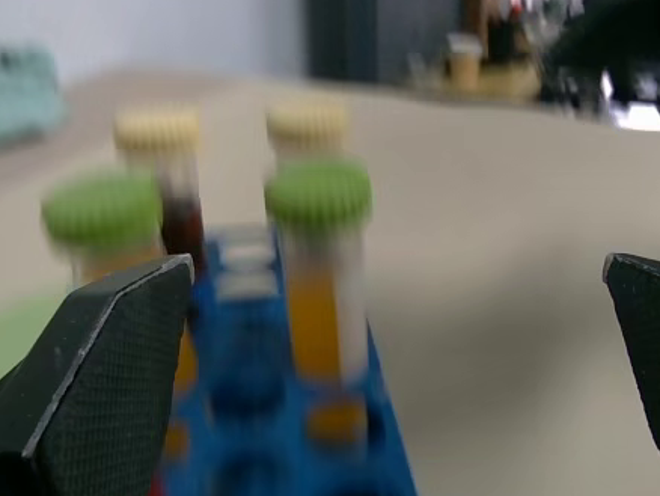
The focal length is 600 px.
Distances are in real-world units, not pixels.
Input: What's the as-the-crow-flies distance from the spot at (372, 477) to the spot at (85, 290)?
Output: 12.4 cm
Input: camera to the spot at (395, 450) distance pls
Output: 18.6 cm
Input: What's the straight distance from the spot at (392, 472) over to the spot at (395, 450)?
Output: 0.9 cm
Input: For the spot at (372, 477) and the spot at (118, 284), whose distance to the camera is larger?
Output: the spot at (372, 477)
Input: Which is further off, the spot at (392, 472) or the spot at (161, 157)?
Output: the spot at (161, 157)
